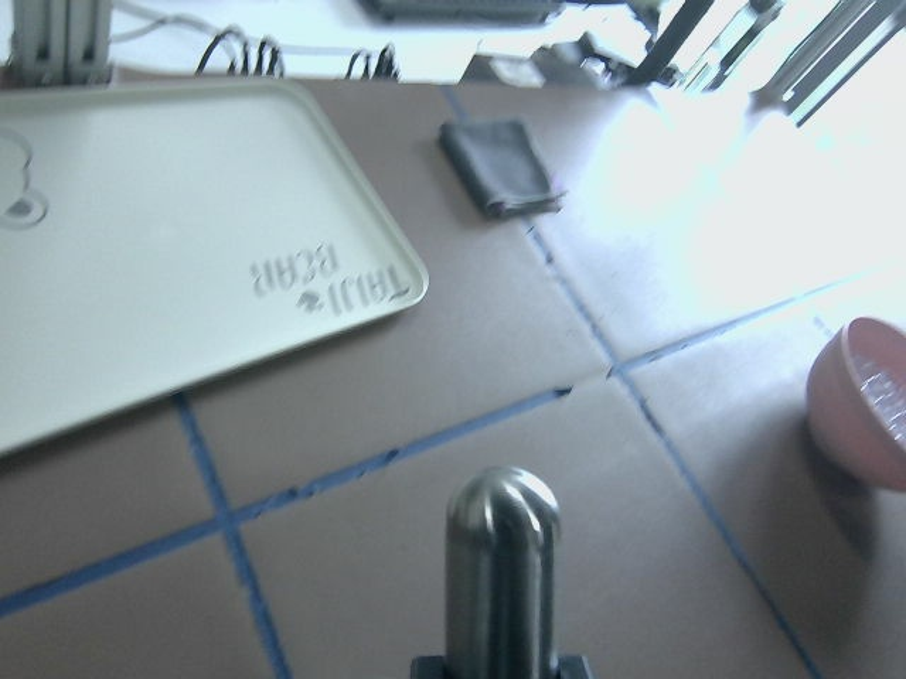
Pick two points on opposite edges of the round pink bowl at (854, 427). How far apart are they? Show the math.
Actual size ≈ 15.9 cm
Edges: (856, 320), (856, 476)
Size in pixels = 476 − 320 = 156 px
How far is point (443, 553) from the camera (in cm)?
44.5
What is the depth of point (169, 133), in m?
0.549
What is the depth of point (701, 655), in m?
0.484
